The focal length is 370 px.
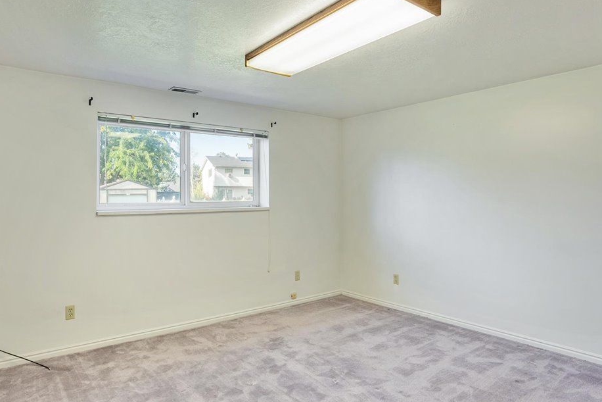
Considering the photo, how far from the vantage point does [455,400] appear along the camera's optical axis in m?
2.40

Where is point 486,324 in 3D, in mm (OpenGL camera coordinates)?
(1705, -1145, -3631)

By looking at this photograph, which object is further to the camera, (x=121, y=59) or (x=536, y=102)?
(x=536, y=102)

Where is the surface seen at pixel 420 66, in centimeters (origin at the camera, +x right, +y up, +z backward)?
(89, 102, -289)

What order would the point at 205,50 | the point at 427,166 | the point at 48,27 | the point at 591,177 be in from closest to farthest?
the point at 48,27, the point at 205,50, the point at 591,177, the point at 427,166

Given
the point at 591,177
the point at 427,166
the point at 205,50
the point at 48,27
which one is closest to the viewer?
the point at 48,27

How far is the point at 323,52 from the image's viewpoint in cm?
241

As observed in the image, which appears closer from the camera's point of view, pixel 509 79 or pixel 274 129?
pixel 509 79

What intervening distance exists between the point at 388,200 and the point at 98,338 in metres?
3.25

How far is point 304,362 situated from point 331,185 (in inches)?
96.4

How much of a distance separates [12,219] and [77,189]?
498 mm

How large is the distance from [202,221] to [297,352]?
4.98 ft

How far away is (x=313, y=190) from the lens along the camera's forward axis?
4.63 m

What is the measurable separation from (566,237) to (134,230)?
11.8 feet

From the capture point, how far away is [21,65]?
8.49 feet

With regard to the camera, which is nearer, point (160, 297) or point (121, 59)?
point (121, 59)

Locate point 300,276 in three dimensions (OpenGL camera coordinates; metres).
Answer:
(-0.03, -0.90, -4.49)

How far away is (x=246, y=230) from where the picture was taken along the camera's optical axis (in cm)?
398

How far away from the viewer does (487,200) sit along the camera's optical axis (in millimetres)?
3625

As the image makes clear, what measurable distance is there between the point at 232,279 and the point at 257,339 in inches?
30.5

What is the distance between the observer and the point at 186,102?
3.51 metres

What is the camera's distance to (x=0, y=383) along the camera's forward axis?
93.4 inches

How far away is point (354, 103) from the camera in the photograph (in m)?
4.05
